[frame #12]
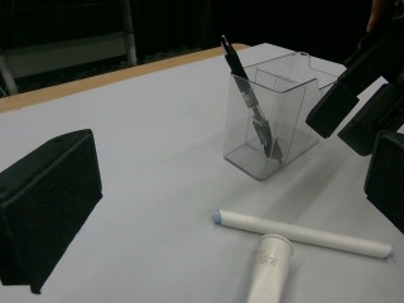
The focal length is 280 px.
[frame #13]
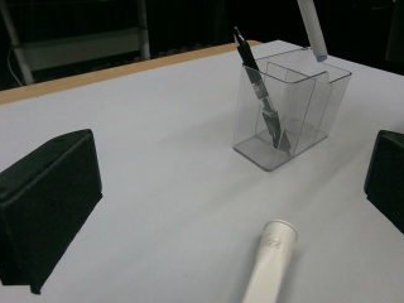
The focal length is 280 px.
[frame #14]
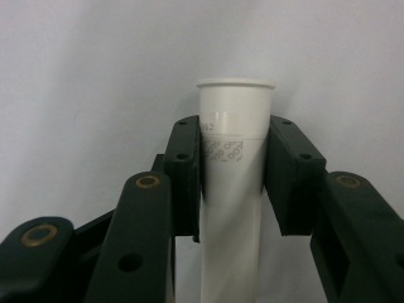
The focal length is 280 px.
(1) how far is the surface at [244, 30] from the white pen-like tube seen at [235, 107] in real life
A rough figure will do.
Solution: 5 centimetres
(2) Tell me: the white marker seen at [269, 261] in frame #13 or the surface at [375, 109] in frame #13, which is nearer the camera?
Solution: the white marker seen at [269, 261] in frame #13
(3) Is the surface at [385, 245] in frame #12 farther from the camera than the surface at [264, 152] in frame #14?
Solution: yes
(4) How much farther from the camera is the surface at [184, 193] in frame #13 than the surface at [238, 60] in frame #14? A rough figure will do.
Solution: 16 centimetres
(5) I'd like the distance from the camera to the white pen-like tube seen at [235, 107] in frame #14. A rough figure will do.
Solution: 8 centimetres
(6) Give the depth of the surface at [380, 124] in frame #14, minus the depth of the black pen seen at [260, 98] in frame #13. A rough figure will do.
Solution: -16 centimetres
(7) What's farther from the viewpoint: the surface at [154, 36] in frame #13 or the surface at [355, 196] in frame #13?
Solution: the surface at [154, 36] in frame #13
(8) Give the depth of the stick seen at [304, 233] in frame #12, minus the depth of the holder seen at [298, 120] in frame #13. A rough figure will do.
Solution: -5 centimetres
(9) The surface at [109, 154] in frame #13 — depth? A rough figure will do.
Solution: 31 centimetres
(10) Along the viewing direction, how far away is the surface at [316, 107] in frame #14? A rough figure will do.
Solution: 11 centimetres
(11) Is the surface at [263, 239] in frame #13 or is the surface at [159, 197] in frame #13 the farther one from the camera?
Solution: the surface at [159, 197] in frame #13
